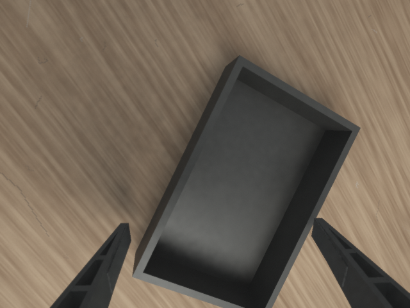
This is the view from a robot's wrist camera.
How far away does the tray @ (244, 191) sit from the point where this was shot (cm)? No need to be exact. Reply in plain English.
Relative to the camera, the tray @ (244, 191) sits at a depth of 17cm.
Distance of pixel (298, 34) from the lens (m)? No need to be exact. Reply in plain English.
Seen from the camera, pixel (298, 34) lies at a depth of 0.17m.
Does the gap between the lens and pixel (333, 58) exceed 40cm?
no
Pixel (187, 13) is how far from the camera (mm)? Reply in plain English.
The range from the camera to pixel (187, 13) is 157mm.
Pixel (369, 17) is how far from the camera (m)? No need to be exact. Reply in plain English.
The estimated depth of pixel (369, 17) from the camera is 0.18m.
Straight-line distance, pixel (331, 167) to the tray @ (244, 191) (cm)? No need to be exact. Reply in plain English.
The real-world distance between pixel (331, 167) and the tray @ (244, 191) is approximately 6cm.
